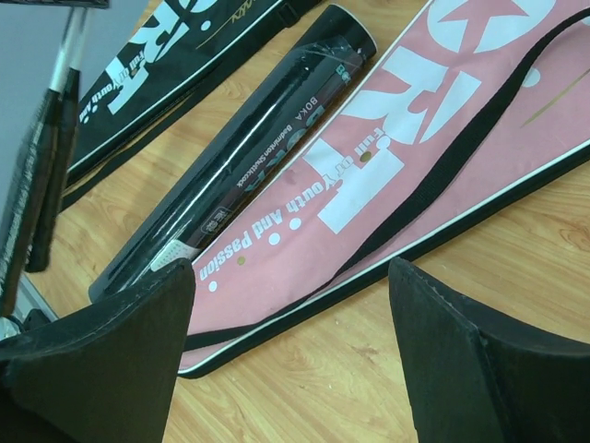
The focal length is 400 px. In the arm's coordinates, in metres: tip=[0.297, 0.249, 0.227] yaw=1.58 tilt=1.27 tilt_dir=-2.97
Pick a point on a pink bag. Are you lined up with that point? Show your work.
Pink bag: pixel (348, 212)
Where the gripper would land if lowered straight down: (407, 321)
Offset right in the image ≈ -0.033 m
Offset up in the image ≈ 0.090 m
Image right, in the arm's axes = (cos(yaw), sin(yaw)) = (cos(1.58), sin(1.58)) = (-0.009, 1.000)
Image up, in the arm's axes = (-sin(yaw), cos(yaw)) = (-1.000, -0.009)
Move = offset right * image right + offset up * image up = -0.033 * (-0.009, 1.000) + 0.090 * (-1.000, -0.009) = (-0.090, -0.034) m
Goal = tip + move = (0.297, 0.249) + (-0.090, -0.034) = (0.207, 0.215) m
Length of the move = sqrt((-0.090)^2 + (-0.034)^2) = 0.096 m
Lined up (within 0.02 m)? 0.096 >= 0.02, so no
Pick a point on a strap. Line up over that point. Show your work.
Strap: pixel (452, 161)
Where the gripper would land if lowered straight down: (407, 321)
Offset right in the image ≈ 0.055 m
Offset up in the image ≈ 0.118 m
Image right, in the arm's axes = (cos(yaw), sin(yaw)) = (cos(1.58), sin(1.58)) = (-0.009, 1.000)
Image up, in the arm's axes = (-sin(yaw), cos(yaw)) = (-1.000, -0.009)
Move = offset right * image right + offset up * image up = 0.055 * (-0.009, 1.000) + 0.118 * (-1.000, -0.009) = (-0.118, 0.054) m
Goal = tip + move = (0.297, 0.249) + (-0.118, 0.054) = (0.179, 0.303) m
Length of the move = sqrt((-0.118)^2 + 0.054^2) = 0.130 m
Lined up to begin with (within 0.02 m)? 0.130 >= 0.02, so no
